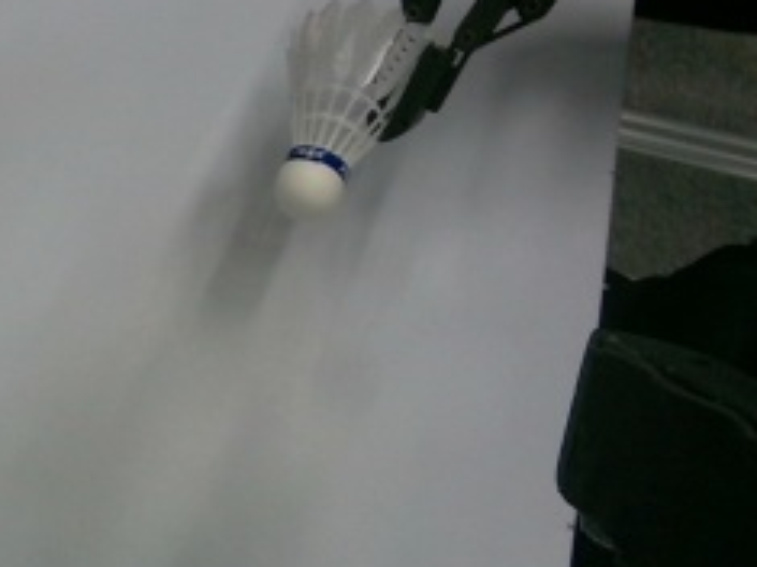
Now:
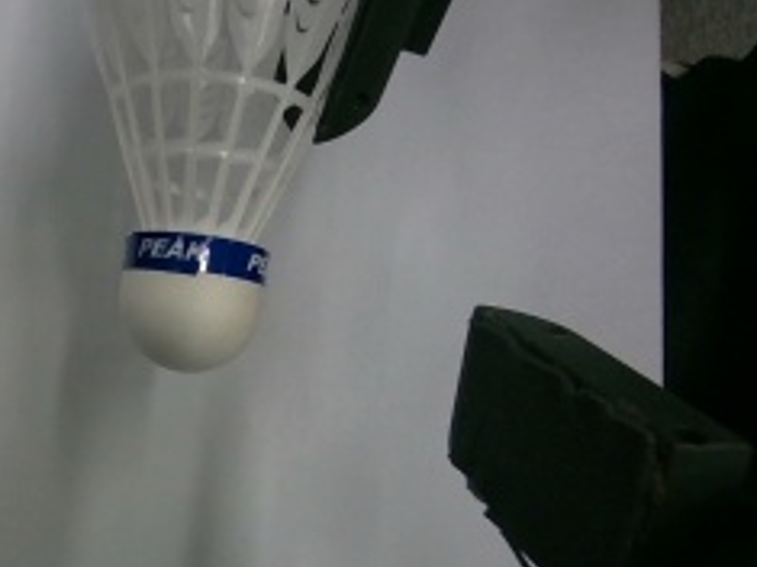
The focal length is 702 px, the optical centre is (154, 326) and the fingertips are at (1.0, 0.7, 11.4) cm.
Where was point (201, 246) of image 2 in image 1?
[321, 153]
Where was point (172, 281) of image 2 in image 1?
[304, 164]
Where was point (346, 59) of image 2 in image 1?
[401, 102]
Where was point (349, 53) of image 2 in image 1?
[402, 99]
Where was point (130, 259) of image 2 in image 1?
[288, 157]
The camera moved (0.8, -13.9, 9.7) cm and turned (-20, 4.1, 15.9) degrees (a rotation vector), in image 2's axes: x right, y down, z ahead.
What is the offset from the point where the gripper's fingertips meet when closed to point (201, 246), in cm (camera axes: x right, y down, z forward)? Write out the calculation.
In image 1: (321, 153)
Lens distortion: small
With the camera's turn undone = (321, 153) rotated by (20, -4.1, -15.9) degrees = (194, -179)
Disparity in y = -179 - 246 = -425 px
Pixels from centre = -179 - 326 = -505 px
Depth = (focal length * move down - pixels from centre * move ahead) / disparity = (702 * (-13.9) - (-505) * 9.7) / (-425) = (-9757.8 - (-4898.5)) / (-425) = -4859.3 / (-425) = 11.4 cm
Right of the camera = (x - centre x) * depth / focal length = (201 - 154) * 11.4 / 702 = 0.8 cm
Down from the camera = (y - centre y) * depth / focal length = (246 - 326) * 11.4 / 702 = -1.3 cm
Offset = (right, down, depth) - fingertips = (0.8, -1.3, 11.4) - (1.0, 0.7, 11.4) = (-0.2, -2.0, 0.0) cm
Between the fingers? no
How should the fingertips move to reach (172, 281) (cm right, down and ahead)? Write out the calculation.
In image 1: (304, 164)
Lens distortion: small
With the camera's turn undone = (304, 164) rotated by (20, -4.1, -15.9) degrees = (178, -159)
Disparity in y = -159 - 281 = -440 px
Pixels from centre = -159 - 326 = -485 px
Depth = (focal length * move down - pixels from centre * move ahead) / disparity = (702 * (-13.9) - (-485) * 9.7) / (-440) = (-9757.8 - (-4704.5)) / (-440) = -5053.3 / (-440) = 11.5 cm
Right of the camera = (x - centre x) * depth / focal length = (172 - 154) * 11.5 / 702 = 0.3 cm
Down from the camera = (y - centre y) * depth / focal length = (281 - 326) * 11.5 / 702 = -0.7 cm
Offset = (right, down, depth) - fingertips = (0.3, -0.7, 11.5) - (1.0, 0.7, 11.4) = (-0.7, -1.4, 0.1) cm
Between the fingers? maybe
